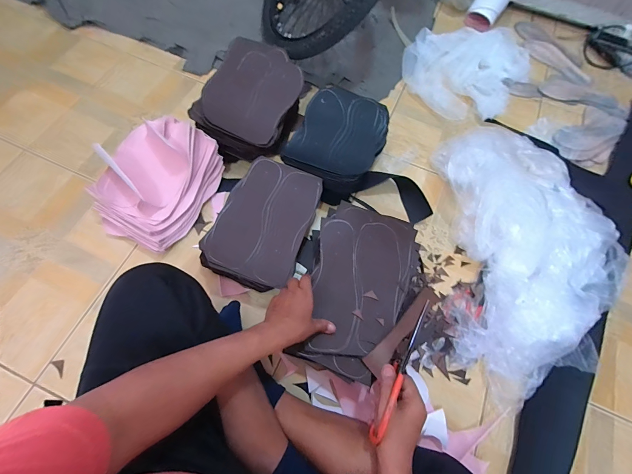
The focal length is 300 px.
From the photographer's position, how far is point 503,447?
553 mm

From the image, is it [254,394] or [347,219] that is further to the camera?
[347,219]

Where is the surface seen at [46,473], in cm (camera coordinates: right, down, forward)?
(-19.2, 16.8, 21.2)

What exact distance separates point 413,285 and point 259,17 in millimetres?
927

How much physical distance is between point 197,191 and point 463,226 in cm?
61.4

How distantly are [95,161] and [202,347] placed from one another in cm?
64.6

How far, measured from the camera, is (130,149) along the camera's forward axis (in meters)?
0.694

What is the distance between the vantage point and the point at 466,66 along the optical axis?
915 millimetres

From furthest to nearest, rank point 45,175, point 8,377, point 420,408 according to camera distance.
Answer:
point 45,175
point 8,377
point 420,408

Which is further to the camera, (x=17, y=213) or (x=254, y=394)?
(x=17, y=213)

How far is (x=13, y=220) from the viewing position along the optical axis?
680 millimetres

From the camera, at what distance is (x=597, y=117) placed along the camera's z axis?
886mm

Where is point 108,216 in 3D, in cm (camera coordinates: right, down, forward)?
(-44.4, -4.3, 63.7)

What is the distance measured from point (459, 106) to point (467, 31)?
26.2 centimetres

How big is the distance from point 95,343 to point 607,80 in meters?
1.496

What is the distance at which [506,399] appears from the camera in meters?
0.576

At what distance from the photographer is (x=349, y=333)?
548 millimetres

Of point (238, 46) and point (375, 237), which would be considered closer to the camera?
point (375, 237)

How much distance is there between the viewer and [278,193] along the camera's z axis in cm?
65.5

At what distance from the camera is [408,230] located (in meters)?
0.625

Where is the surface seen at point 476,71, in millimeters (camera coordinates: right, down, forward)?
(488, -503, 908)

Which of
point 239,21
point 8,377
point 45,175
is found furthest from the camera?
point 239,21

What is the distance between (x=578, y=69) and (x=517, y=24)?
0.267 m
